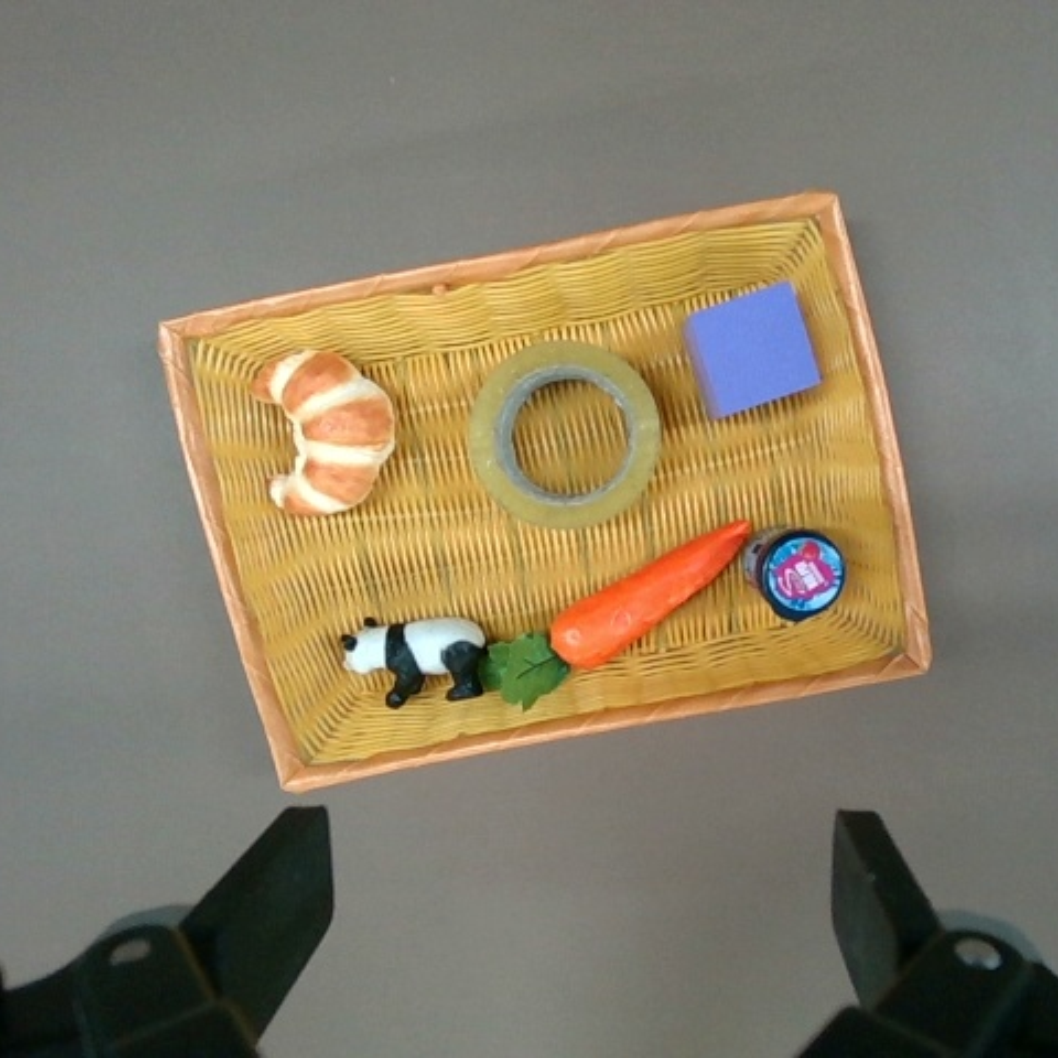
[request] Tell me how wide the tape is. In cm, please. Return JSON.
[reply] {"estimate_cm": 11}
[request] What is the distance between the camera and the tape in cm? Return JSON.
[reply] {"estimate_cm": 50}
